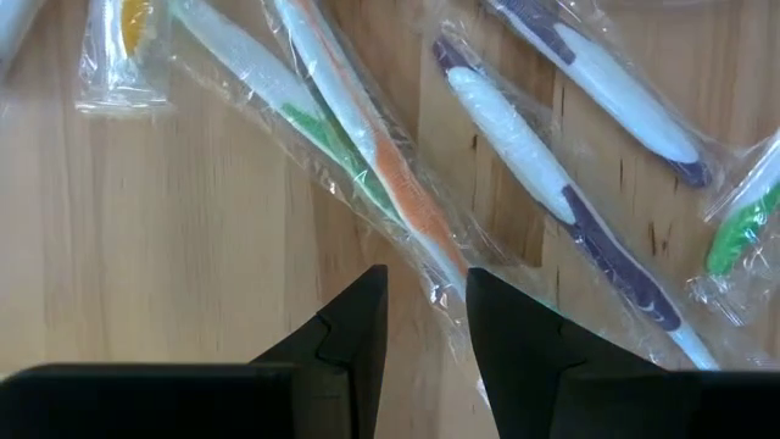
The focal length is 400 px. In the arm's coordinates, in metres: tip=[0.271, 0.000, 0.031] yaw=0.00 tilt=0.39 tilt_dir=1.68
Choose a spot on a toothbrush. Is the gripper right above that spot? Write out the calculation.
Toothbrush: pixel (527, 156)
Spot straight below the gripper: (425, 282)
Error right in the picture ≈ 0.033 m
Error up in the picture ≈ 0.041 m
Picture right, in the arm's axes = (cos(yaw), sin(yaw)) = (cos(0.00), sin(0.00)) = (1.000, 0.000)
Picture up, in the arm's axes = (-sin(yaw), cos(yaw)) = (0.000, 1.000)
Move = error right × picture right + error up × picture up = 0.033 × (1.000, 0.000) + 0.041 × (0.000, 1.000) = (0.033, 0.041) m
Goal = tip + move = (0.271, 0.000) + (0.033, 0.041) = (0.304, 0.041) m
Length of the move = √(0.033² + 0.041²) = 0.053 m
Lined up (within 0.02 m)? 0.053 ≥ 0.02, so no
